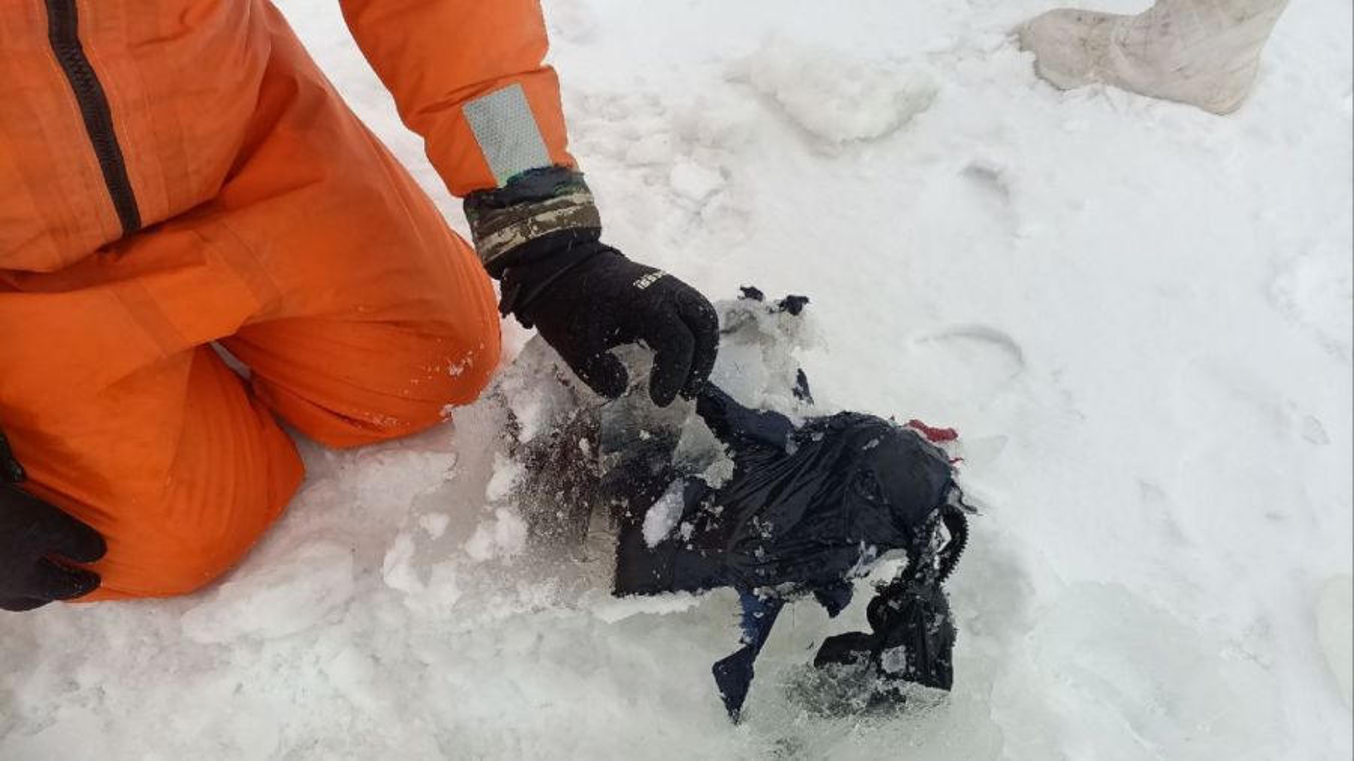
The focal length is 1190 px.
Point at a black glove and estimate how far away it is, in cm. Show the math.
Position in the image: (588, 288)
Edge pixels: (480, 191), (703, 384)
Size in pixels = √((703 - 480)² + (384 - 191)²) = 295 px
Real size ≈ 27.4 cm
Depth = focal length × real size / size in pixels = 1190 × 27.4 / 295 = 110.5 cm
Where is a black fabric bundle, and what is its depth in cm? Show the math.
Position in the image: (802, 533)
Edge pixels: (604, 482), (950, 572)
Size in pixels = √((950 - 604)² + (572 - 482)²) = 358 px
Real size ≈ 31.3 cm
Depth = focal length × real size / size in pixels = 1190 × 31.3 / 358 = 104.0 cm
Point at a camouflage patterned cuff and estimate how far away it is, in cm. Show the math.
Position in the image: (528, 212)
Edge pixels: (471, 232), (590, 191)
Size in pixels = √((590 - 471)² + (232 - 191)²) = 126 px
Real size ≈ 11.9 cm
Depth = focal length × real size / size in pixels = 1190 × 11.9 / 126 = 112.4 cm
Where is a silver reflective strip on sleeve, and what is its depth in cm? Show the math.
Position in the image: (507, 133)
Edge pixels: (489, 93), (524, 170)
Size in pixels = √((524 - 489)² + (170 - 93)²) = 85 px
Real size ≈ 7.9 cm
Depth = focal length × real size / size in pixels = 1190 × 7.9 / 85 = 110.6 cm
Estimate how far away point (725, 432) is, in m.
1.088
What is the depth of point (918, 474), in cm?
101.8
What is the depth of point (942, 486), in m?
1.018
